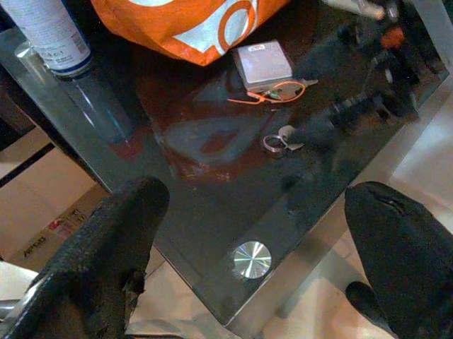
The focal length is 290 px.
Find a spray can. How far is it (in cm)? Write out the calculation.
Position in the image: (44, 21)
Edges: (31, 43), (69, 14)
Apparent size = √((69 − 31)² + (43 − 14)²) = 48 px
Physical size ≈ 5.6 cm
Depth = focal length × physical size ÷ apparent size = 290 × 5.6 ÷ 48 = 33.8 cm
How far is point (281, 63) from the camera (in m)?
0.334
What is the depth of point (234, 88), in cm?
32.9
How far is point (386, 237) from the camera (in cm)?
7.8
